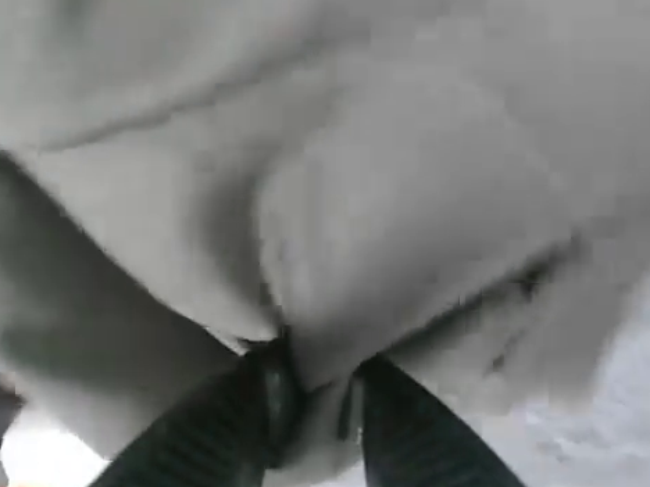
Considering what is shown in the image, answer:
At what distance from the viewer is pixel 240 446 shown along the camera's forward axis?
4.00 inches

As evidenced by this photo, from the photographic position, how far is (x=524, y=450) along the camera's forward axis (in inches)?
7.93

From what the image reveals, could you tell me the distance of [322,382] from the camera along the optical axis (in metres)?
0.130

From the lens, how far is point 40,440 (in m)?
0.237

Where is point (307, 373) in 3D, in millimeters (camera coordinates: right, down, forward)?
(-4, 27, 129)

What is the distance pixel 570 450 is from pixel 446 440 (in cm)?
11.7

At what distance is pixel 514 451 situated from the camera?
0.666 ft

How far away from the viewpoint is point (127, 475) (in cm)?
9.0

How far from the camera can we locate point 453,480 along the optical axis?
0.091m

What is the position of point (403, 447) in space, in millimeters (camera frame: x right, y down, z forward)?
(13, 33, 100)

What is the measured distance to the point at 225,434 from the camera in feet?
0.337

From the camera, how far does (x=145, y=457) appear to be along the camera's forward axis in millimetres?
94

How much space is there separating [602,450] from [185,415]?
14.5 cm

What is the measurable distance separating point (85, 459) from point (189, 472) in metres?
0.169

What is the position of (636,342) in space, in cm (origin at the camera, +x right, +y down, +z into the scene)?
(8.1, 2.6, 16.3)
